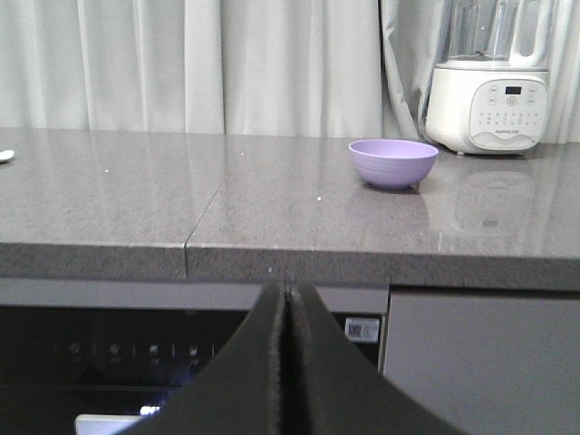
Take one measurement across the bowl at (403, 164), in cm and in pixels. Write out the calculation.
Actual span ≈ 11.3 cm
Opposite edges: (353, 162), (431, 166)
Span in pixels = √((431 − 353)² + (166 − 162)²) = 78 px
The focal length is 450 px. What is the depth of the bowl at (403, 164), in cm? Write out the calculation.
Distance = focal length × actual span / span in pixels = 450 × 11.3 / 78 = 65.2 cm
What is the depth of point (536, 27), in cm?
84.2
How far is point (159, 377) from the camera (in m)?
0.56
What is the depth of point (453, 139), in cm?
90.1
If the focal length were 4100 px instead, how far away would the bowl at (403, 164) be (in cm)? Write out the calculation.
Distance = focal length × actual span / span in pixels = 4100 × 11.3 / 78 = 594.0 cm
